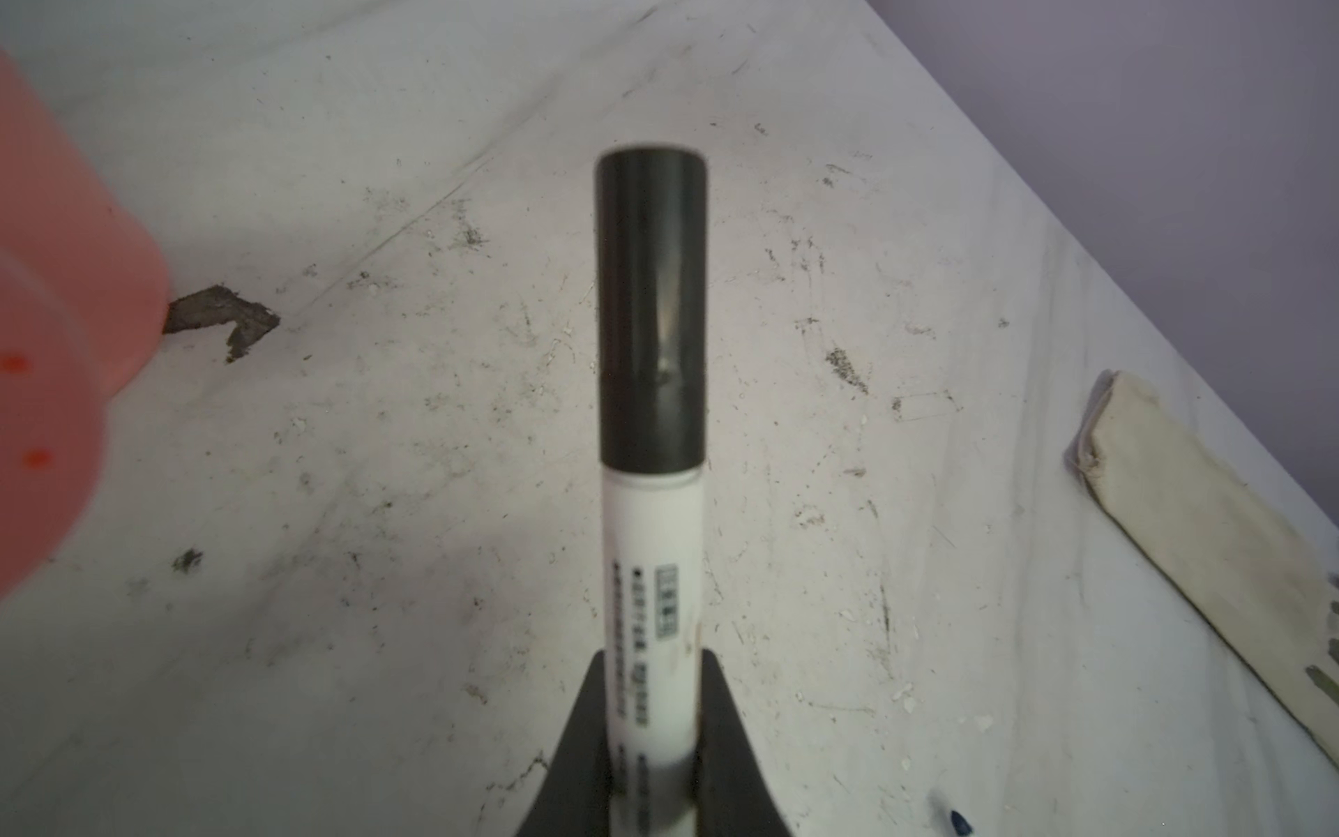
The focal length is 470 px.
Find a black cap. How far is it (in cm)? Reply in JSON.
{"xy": [648, 181], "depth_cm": 5.0}
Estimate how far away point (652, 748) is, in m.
0.062
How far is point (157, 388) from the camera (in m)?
0.139
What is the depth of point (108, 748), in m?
0.107
